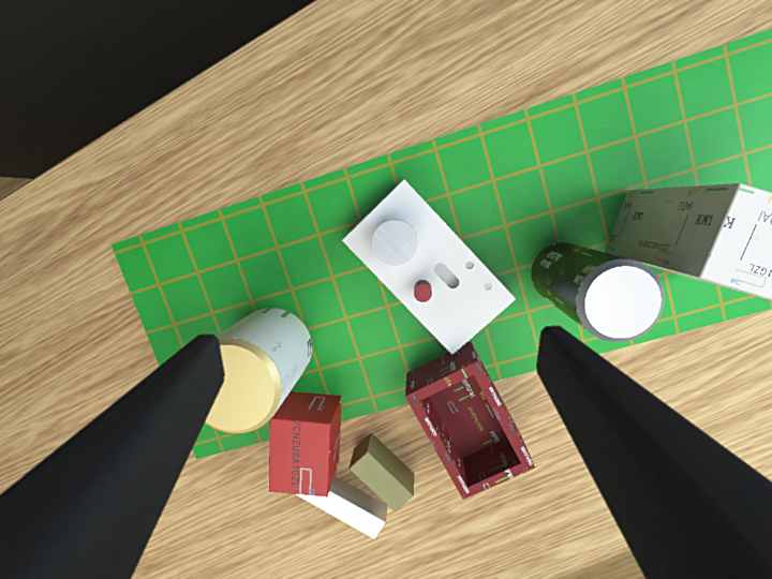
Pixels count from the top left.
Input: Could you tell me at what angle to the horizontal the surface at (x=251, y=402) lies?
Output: about 0 degrees
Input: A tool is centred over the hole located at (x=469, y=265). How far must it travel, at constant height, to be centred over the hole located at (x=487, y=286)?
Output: about 2.4 centimeters
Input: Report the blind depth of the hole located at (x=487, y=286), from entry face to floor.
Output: about 0.3 centimeters
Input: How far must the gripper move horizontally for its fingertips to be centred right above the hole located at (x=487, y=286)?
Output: about 7.4 centimeters
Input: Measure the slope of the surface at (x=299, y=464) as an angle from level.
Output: about 0 degrees
